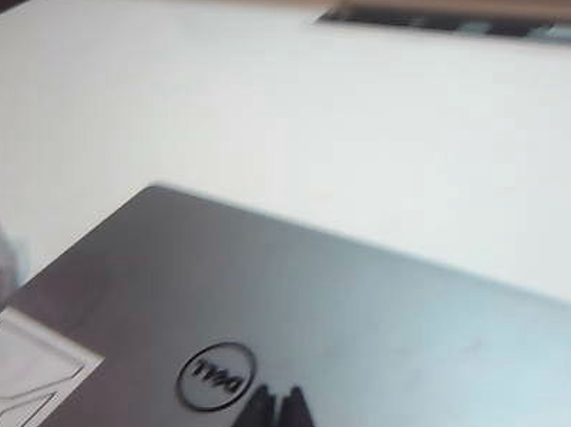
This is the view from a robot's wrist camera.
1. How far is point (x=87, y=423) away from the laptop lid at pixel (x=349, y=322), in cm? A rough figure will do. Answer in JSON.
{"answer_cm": 14}
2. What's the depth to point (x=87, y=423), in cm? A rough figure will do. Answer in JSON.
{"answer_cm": 33}
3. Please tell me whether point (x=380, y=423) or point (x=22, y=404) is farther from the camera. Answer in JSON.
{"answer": "point (x=22, y=404)"}
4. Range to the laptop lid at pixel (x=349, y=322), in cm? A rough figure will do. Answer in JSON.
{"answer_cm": 34}
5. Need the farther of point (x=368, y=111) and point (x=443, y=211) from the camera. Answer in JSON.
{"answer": "point (x=368, y=111)"}
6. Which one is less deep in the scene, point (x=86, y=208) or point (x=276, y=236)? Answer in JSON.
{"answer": "point (x=276, y=236)"}
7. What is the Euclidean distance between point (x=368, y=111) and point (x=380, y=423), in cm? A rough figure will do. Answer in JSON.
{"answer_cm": 31}
